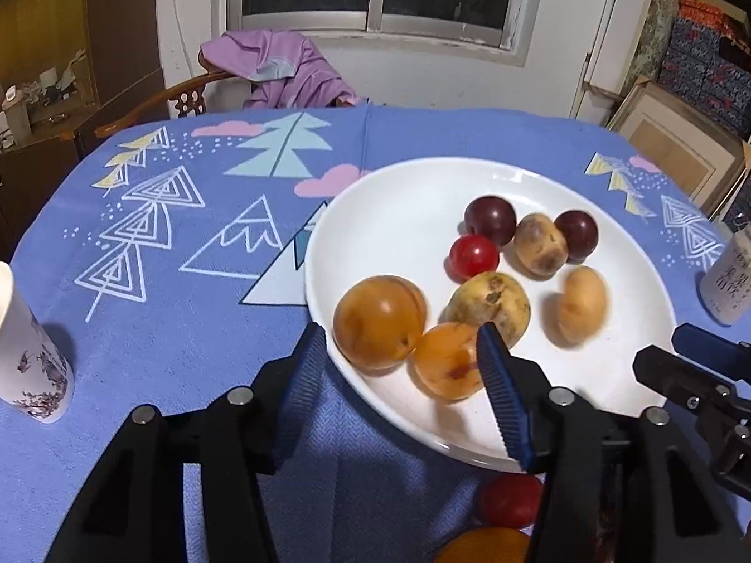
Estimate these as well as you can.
Query: Can the hand, opened 2 cm, get around the tan melon?
Result: no
Query: Please report the distance between the lens and the tan melon.
Result: 14.2 cm
Query: Do you think the white plate or the tomato is closer to the camera?
Result: the tomato
